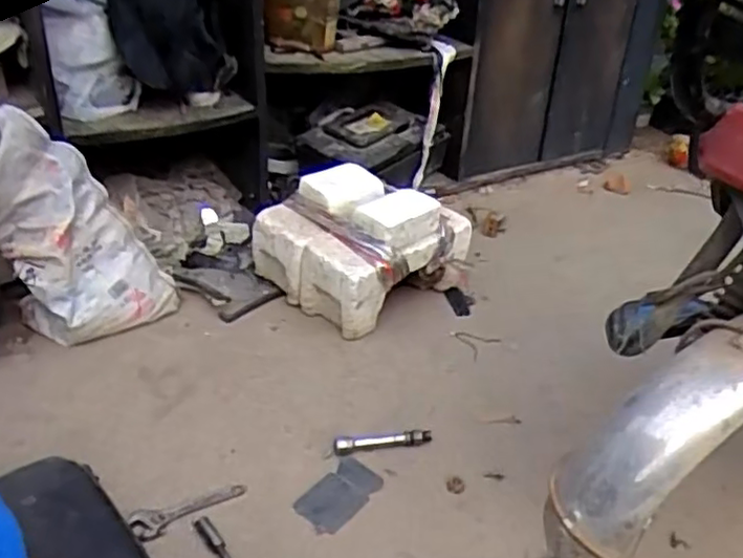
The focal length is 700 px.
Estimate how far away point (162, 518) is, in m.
0.903
